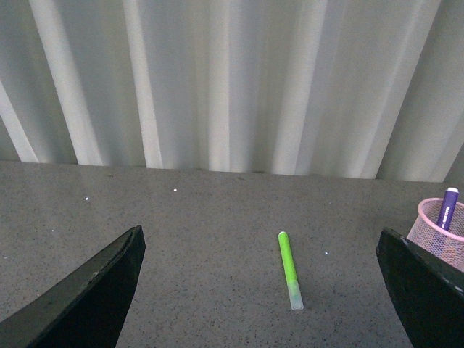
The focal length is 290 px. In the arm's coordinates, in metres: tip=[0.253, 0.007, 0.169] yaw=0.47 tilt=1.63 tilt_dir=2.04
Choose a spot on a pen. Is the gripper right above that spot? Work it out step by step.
Pen: pixel (448, 207)
Going straight down, the gripper lands: below the image
Error right in the image: about 0.301 m
Error up in the image: about 0.261 m
Image right, in the arm's axes = (cos(yaw), sin(yaw)) = (cos(0.47), sin(0.47)) = (0.892, 0.453)
Image up, in the arm's axes = (-sin(yaw), cos(yaw)) = (-0.453, 0.892)
Move = error right * image right + error up * image up = 0.301 * (0.892, 0.453) + 0.261 * (-0.453, 0.892) = (0.150, 0.369) m
Goal = tip + move = (0.253, 0.007) + (0.150, 0.369) = (0.403, 0.376) m
Distance to move = sqrt(0.150^2 + 0.369^2) = 0.398 m
Lined up (within 0.02 m)? 0.398 >= 0.02, so no
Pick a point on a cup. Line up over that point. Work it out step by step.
Cup: pixel (440, 233)
Going straight down, the gripper lands: below the image
Error right in the image: about 0.255 m
Error up in the image: about 0.207 m
Image right, in the arm's axes = (cos(yaw), sin(yaw)) = (cos(0.47), sin(0.47)) = (0.892, 0.453)
Image up, in the arm's axes = (-sin(yaw), cos(yaw)) = (-0.453, 0.892)
Move = error right * image right + error up * image up = 0.255 * (0.892, 0.453) + 0.207 * (-0.453, 0.892) = (0.134, 0.300) m
Goal = tip + move = (0.253, 0.007) + (0.134, 0.300) = (0.387, 0.307) m
Distance to move = sqrt(0.134^2 + 0.300^2) = 0.329 m
Lined up already (within 0.02 m)? 0.329 >= 0.02, so no
